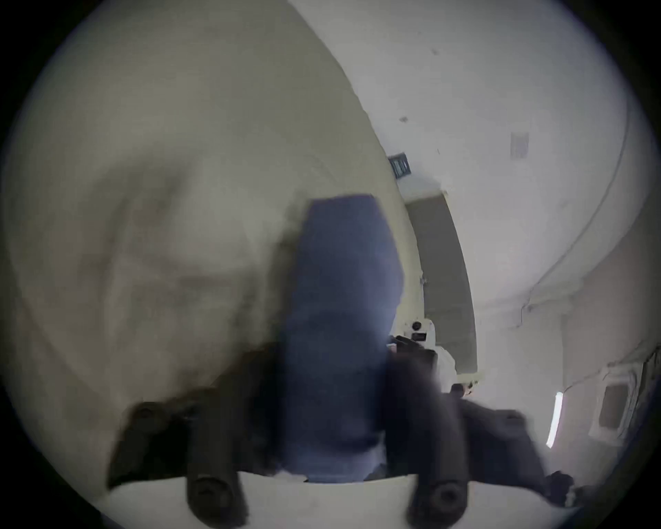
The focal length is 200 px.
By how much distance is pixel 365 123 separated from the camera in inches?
24.26

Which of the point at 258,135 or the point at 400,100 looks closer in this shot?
the point at 258,135

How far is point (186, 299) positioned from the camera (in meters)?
0.07

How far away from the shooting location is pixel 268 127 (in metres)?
0.13

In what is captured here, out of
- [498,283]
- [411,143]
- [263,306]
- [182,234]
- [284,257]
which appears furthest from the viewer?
[498,283]

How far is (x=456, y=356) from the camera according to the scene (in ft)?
2.50

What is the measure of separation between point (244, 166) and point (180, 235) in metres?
0.06

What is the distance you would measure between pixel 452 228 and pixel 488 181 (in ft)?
1.90

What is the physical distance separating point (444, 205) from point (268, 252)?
1.36 metres

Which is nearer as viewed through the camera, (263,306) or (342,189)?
(263,306)

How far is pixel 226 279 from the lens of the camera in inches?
3.50

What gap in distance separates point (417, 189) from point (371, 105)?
707mm

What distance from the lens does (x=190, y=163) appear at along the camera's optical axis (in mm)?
73

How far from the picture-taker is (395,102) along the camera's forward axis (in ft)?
2.43

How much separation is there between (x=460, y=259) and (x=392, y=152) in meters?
0.75

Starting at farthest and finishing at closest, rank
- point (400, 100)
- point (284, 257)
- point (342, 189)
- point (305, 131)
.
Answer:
point (400, 100), point (342, 189), point (305, 131), point (284, 257)

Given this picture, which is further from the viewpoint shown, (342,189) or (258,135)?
(342,189)

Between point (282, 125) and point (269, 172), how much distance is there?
0.06m

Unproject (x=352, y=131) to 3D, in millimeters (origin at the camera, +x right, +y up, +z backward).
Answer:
(48, 297, -368)

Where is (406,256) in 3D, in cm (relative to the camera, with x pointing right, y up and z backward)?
(29.5, 3.7, -73.0)

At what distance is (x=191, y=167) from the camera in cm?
7.4

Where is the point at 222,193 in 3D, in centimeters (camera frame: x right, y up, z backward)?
(-5.8, 3.9, -9.1)

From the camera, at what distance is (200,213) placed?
7.8cm
